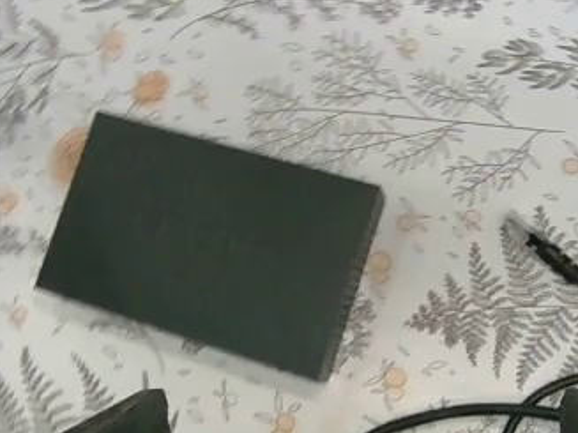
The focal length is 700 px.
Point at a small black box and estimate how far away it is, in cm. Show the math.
Pixel: (228, 248)
Opposite edges: (68, 197), (355, 286)
Apparent size = √((355 − 68)² + (286 − 197)²) = 300 px
True size ≈ 15.8 cm
Depth = focal length × true size / apparent size = 700 × 15.8 / 300 = 36.9 cm
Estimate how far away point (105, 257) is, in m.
0.352
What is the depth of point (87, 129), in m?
0.389
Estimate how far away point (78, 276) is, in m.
0.353
